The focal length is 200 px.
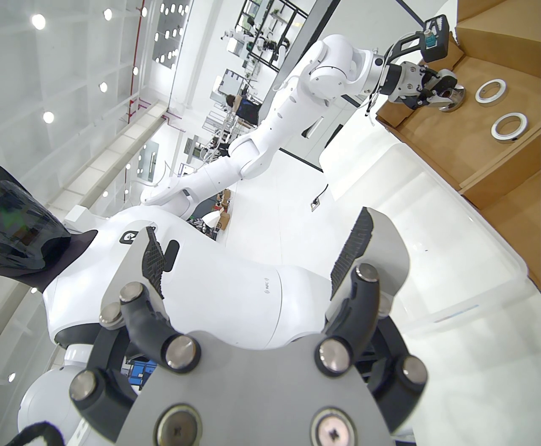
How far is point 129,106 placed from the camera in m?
4.917

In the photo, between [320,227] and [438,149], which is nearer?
[438,149]

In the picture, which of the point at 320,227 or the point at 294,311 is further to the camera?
the point at 320,227

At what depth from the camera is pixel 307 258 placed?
2069 millimetres

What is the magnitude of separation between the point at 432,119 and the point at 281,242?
242.8 centimetres

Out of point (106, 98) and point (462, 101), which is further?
point (106, 98)

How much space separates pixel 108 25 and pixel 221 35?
2.170m

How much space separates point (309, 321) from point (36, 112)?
196.93 inches

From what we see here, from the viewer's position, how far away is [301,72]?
40.0 cm

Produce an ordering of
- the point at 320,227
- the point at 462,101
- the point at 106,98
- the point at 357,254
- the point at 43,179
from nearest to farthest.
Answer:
1. the point at 357,254
2. the point at 462,101
3. the point at 320,227
4. the point at 43,179
5. the point at 106,98

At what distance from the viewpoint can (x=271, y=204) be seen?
11.387 feet

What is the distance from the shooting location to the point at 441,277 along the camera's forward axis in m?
0.314

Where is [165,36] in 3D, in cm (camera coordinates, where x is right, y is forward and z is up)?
(-198.0, 416.5, 389.1)

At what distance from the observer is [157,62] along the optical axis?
14.732ft

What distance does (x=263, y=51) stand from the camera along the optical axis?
99.90 inches

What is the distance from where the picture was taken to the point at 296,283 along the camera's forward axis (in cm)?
49.9

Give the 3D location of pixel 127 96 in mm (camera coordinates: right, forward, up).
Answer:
(-3159, 4766, 2898)

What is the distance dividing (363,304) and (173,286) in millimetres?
380

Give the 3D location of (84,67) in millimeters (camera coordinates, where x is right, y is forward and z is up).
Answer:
(-3254, 3573, 2796)

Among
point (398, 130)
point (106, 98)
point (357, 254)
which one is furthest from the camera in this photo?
point (106, 98)

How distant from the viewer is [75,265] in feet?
1.159

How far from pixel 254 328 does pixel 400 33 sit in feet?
3.780

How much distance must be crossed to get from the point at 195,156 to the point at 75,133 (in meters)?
2.461
